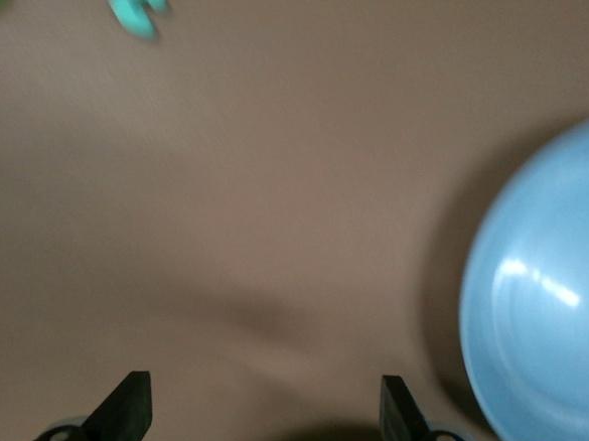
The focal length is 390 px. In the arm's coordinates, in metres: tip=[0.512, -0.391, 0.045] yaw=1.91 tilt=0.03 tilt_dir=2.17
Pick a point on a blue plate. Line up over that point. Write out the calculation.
Blue plate: pixel (535, 302)
Where the gripper would land: (269, 353)
Offset right in the picture ≈ 0.147 m
Offset up in the picture ≈ 0.024 m
Picture right, in the arm's axes = (cos(yaw), sin(yaw)) = (cos(1.91), sin(1.91)) = (-0.333, 0.943)
Picture up, in the arm's axes = (-sin(yaw), cos(yaw)) = (-0.943, -0.333)
Move = offset right × picture right + offset up × picture up = 0.147 × (-0.333, 0.943) + 0.024 × (-0.943, -0.333) = (-0.072, 0.131) m
Target = tip + move = (0.512, -0.391) + (-0.072, 0.131) = (0.440, -0.260) m
Distance to move = √((-0.072)² + 0.131²) = 0.149 m
Lined up already (within 0.02 m)? 0.149 ≥ 0.02, so no
